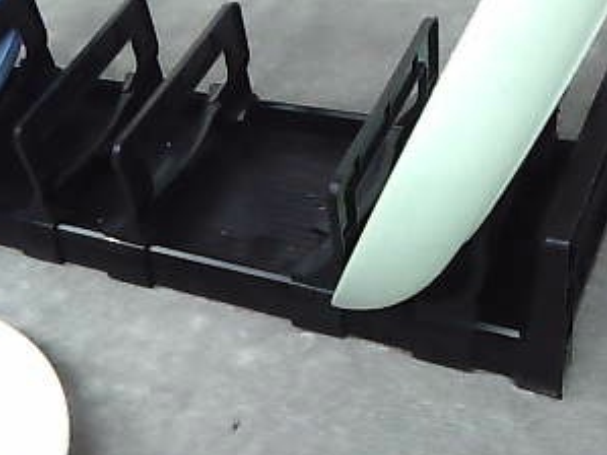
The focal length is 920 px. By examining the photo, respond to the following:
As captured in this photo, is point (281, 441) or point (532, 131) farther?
point (281, 441)

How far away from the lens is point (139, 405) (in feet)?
1.185

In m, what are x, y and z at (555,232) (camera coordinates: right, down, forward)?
(0.075, 0.002, 0.288)

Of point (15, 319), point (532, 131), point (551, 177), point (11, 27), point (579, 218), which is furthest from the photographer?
point (11, 27)

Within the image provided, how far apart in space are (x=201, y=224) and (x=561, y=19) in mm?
222

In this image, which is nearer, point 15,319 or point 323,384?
point 323,384

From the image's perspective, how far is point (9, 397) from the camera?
362 mm

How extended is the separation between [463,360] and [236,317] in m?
0.097

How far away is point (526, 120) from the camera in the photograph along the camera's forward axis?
0.249m

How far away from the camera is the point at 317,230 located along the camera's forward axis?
408mm

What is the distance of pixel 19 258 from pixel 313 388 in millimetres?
170

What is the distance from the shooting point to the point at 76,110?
485mm

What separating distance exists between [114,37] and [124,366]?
0.155 m

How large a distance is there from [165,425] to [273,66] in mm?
230

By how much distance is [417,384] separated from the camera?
1.143 ft

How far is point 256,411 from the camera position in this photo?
35.1 cm

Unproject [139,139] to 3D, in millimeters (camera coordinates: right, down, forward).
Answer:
(-66, -35, 365)

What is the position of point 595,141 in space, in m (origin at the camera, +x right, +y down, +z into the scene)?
(0.094, -0.028, 0.314)

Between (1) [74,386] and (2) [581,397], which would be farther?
(1) [74,386]

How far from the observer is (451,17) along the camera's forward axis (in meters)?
0.511

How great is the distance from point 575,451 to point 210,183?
0.675ft

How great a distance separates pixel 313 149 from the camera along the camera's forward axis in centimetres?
44.5

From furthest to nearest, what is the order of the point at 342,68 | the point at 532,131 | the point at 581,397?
the point at 342,68 > the point at 581,397 > the point at 532,131
